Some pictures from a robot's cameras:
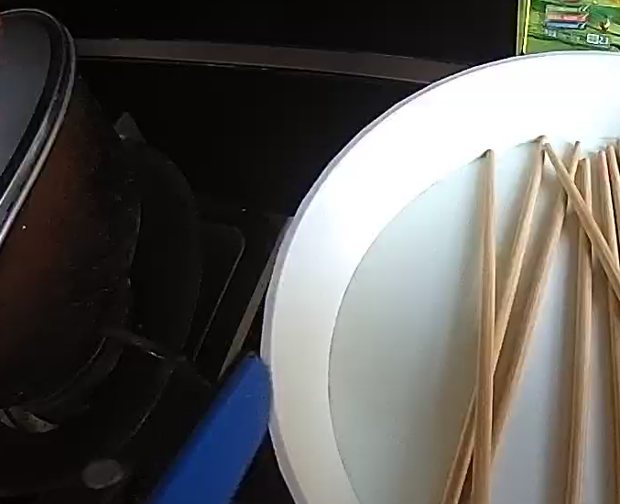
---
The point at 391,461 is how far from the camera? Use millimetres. around 229mm
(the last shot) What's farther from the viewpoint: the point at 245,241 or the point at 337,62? the point at 337,62
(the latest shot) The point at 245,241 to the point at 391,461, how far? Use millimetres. around 158mm
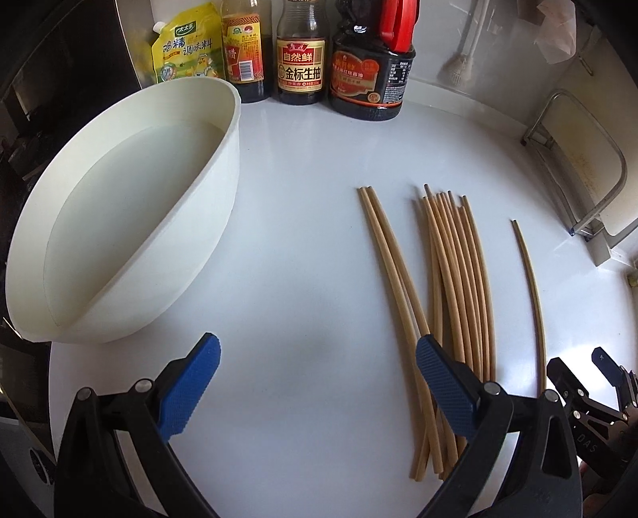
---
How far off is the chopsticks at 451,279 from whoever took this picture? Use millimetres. around 162mm
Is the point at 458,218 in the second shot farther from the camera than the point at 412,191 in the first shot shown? no
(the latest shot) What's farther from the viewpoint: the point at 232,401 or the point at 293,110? the point at 293,110
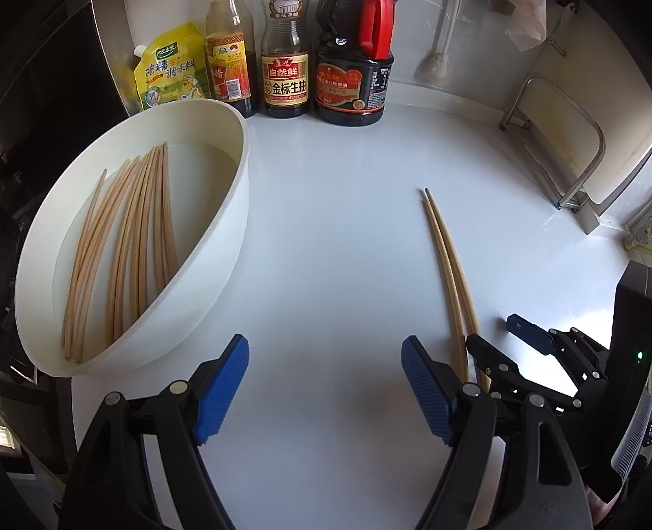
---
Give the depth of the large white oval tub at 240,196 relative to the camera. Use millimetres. around 143mm
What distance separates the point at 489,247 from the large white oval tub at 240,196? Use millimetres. around 239mm
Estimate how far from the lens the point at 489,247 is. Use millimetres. around 220mm
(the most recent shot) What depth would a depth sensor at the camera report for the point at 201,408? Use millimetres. around 65mm
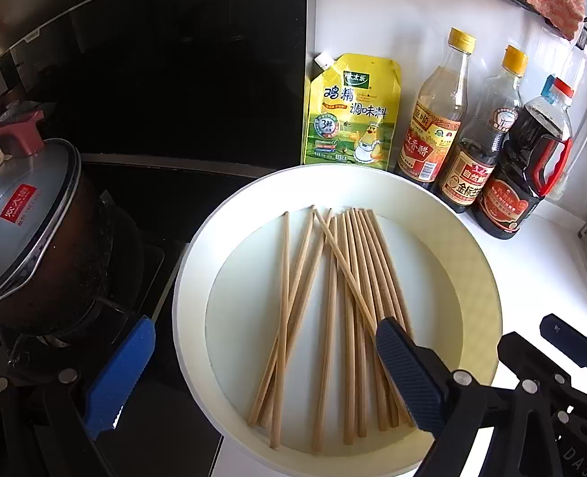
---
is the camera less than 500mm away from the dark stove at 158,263 yes
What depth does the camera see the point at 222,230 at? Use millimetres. around 255mm
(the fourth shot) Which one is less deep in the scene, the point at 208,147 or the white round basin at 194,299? the white round basin at 194,299
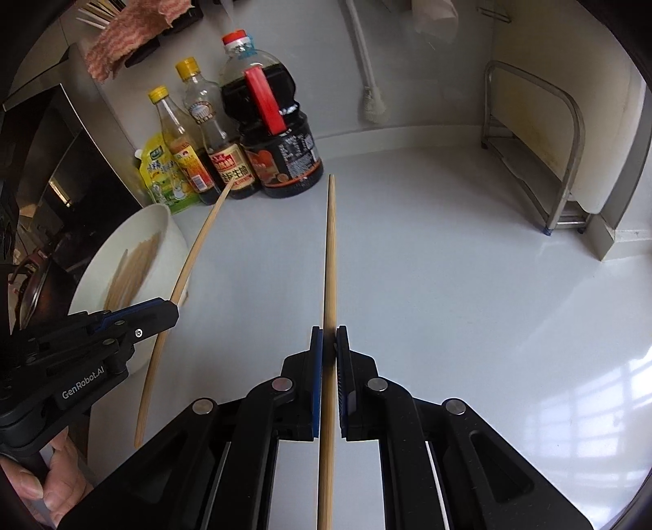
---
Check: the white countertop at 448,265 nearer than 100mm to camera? no
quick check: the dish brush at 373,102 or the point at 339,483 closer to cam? the point at 339,483
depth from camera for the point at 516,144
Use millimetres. around 283mm
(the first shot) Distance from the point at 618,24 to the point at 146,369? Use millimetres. around 358mm
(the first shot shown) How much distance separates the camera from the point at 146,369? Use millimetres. around 257mm
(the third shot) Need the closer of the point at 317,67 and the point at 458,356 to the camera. the point at 458,356
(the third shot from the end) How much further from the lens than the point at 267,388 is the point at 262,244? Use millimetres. around 50mm
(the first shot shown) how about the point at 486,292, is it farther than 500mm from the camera no
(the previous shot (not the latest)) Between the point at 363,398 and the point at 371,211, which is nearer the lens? the point at 363,398
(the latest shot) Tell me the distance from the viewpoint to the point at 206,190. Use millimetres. around 388mm
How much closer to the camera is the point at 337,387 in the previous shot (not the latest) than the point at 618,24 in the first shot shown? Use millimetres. 105mm
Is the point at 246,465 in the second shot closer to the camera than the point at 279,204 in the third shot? yes
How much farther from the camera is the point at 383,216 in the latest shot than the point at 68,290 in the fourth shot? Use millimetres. 121mm
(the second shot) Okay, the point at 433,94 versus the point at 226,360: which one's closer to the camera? the point at 226,360
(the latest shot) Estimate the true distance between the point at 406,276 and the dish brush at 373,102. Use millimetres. around 270mm
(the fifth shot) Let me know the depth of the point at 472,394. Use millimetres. around 158mm
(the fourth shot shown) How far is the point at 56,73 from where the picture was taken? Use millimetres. around 270mm
